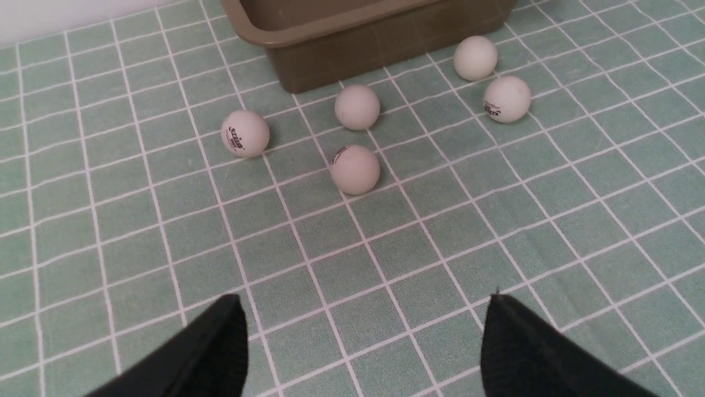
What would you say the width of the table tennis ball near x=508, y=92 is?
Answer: 1.5 inches
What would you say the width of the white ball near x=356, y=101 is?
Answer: 1.6 inches
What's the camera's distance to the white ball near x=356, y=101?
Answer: 16.6 inches
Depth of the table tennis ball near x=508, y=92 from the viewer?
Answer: 16.7 inches
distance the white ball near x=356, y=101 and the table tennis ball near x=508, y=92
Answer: 5.1 inches
